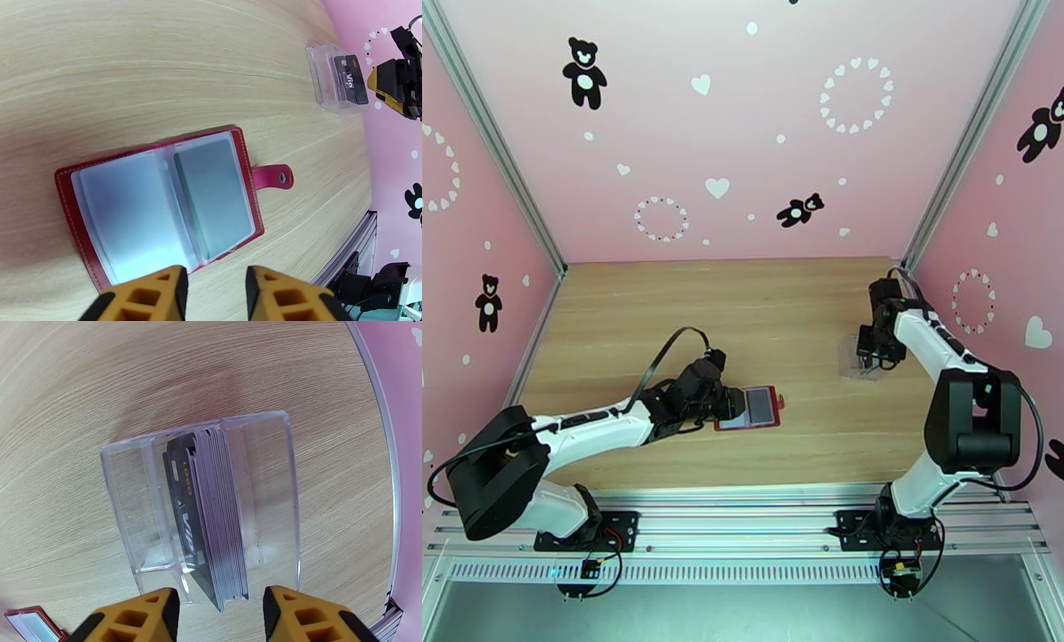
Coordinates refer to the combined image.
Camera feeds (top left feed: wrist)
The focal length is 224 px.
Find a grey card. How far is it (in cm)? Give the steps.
Position in the image: (214, 197)
Opposite edges: (201, 145), (230, 246)
Span in pixels = √((230 − 201)² + (246 − 145)²) = 105 px
Actual span ≈ 8.6 cm
Depth = focal length × actual span / span in pixels = 224 × 8.6 / 105 = 18.3 cm
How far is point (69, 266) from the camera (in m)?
0.11
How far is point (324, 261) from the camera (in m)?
0.29
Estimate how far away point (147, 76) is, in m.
0.15
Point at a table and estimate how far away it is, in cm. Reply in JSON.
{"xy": [158, 63], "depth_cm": 16.1}
